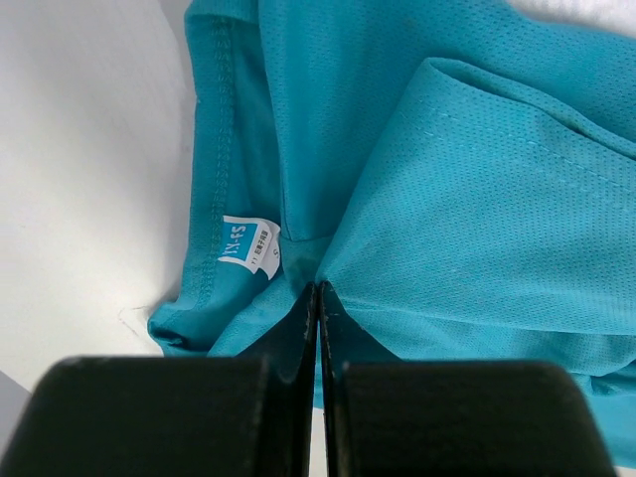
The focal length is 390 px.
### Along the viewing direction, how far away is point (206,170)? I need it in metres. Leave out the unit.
0.132

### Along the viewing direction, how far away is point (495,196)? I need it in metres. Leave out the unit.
0.123

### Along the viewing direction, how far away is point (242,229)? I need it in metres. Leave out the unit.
0.146

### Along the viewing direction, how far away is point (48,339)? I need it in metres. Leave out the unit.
0.227

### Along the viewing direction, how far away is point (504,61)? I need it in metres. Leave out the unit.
0.101

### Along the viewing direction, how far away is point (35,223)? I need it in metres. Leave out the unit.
0.164

